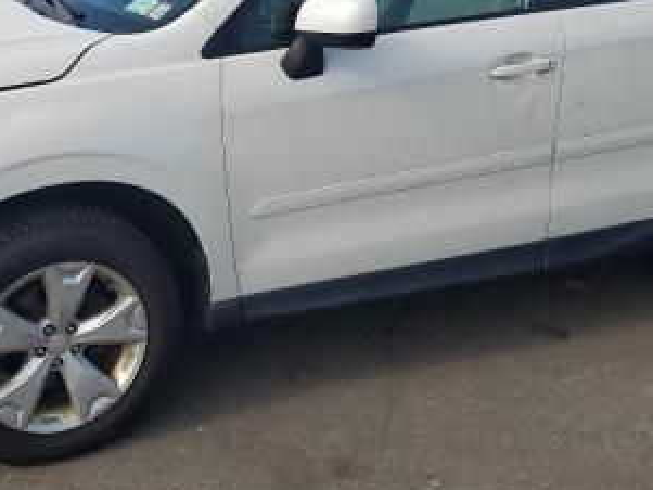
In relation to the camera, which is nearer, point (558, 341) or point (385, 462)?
point (385, 462)

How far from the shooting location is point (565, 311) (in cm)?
471

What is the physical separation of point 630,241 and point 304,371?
1265 millimetres

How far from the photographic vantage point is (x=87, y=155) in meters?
3.23

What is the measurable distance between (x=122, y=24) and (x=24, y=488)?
1386mm

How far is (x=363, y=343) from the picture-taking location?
4.37m

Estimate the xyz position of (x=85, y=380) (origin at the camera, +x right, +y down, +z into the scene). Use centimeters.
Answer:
(-70, 39, 344)

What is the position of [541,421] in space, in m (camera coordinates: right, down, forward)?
(0.68, 0.55, 3.83)

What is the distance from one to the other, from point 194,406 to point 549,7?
5.83 ft

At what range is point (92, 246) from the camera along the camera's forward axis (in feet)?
10.8

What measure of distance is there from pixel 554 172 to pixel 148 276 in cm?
147

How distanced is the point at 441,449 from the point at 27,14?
1.90 meters

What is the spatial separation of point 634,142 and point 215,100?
1.61 meters

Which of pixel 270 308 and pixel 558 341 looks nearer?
pixel 270 308

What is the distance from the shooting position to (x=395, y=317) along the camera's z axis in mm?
4609

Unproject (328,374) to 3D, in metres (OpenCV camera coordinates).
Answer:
(0.01, 0.44, 4.13)

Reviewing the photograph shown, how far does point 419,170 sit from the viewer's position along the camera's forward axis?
148 inches

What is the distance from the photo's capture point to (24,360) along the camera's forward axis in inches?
134

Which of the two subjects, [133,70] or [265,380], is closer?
[133,70]

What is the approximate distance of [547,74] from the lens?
154 inches

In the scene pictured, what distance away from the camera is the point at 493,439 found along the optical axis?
372cm
